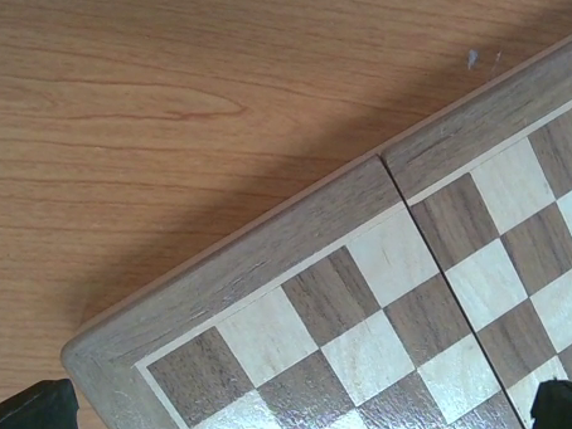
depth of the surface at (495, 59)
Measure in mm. about 221 mm
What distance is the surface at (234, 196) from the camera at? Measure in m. about 0.210 m
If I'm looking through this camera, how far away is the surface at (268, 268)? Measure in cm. about 18.9 cm
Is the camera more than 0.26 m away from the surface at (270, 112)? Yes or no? no
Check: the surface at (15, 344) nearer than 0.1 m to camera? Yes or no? no
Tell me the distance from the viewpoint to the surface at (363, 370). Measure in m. about 0.197 m
